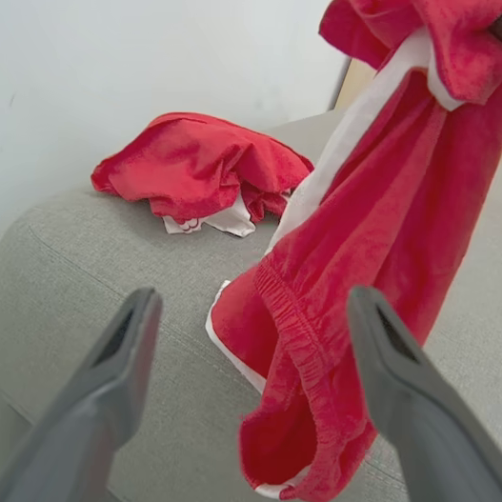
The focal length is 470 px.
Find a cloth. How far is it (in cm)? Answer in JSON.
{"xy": [215, 173], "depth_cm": 44.1}
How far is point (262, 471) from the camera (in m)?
0.309
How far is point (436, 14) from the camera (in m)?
0.180
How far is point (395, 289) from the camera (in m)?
0.253
